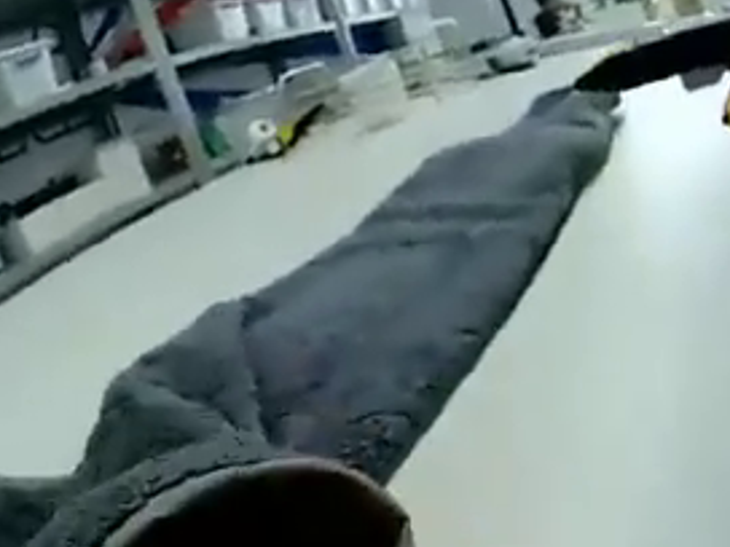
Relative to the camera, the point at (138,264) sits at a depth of 0.657 m.
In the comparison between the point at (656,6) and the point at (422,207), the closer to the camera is the point at (422,207).
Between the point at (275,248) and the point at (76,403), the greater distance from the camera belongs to the point at (275,248).
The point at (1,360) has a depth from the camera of 0.489 m.
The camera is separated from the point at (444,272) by 0.277 m.
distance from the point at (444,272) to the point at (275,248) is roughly 0.241 m
